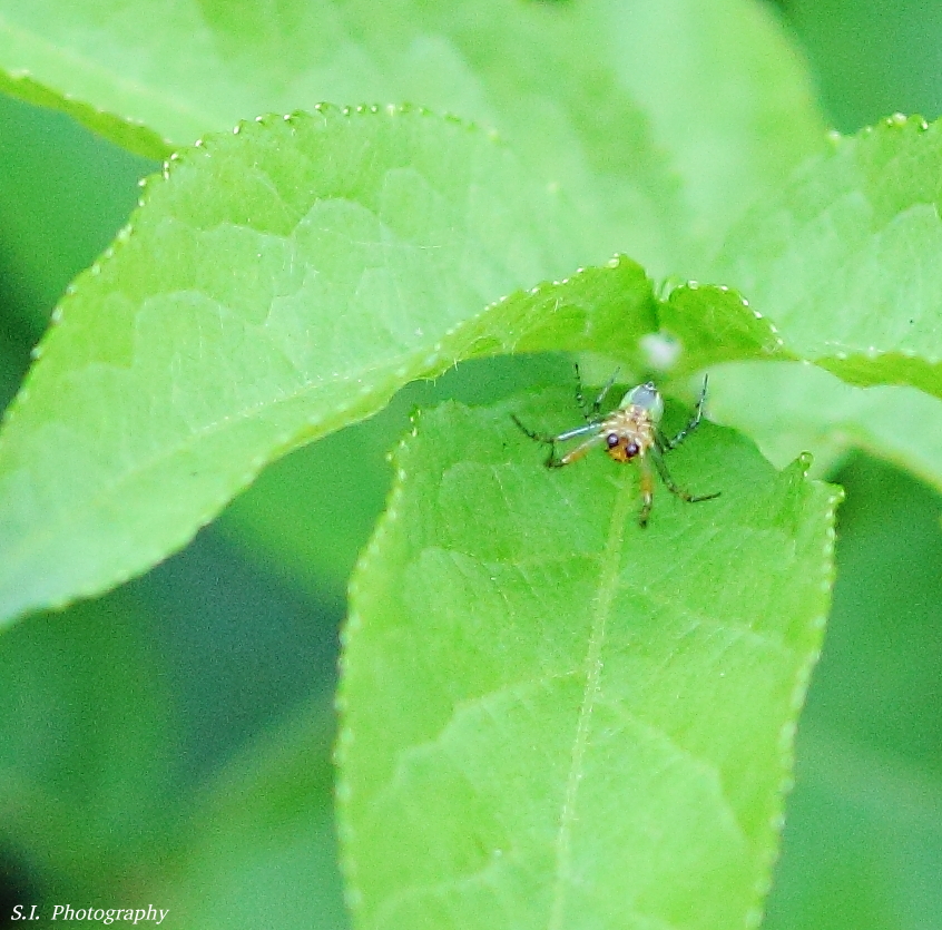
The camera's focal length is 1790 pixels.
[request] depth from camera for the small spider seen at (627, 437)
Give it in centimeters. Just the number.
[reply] 11
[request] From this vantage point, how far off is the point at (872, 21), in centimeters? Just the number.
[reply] 14
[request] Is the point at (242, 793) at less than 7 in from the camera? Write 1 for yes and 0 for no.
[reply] 1
